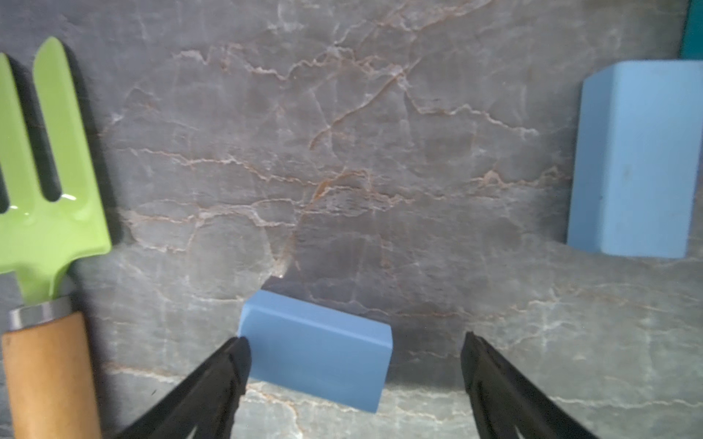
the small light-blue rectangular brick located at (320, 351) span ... 2 inches.
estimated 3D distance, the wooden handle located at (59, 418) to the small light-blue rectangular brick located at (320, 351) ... 4 inches.
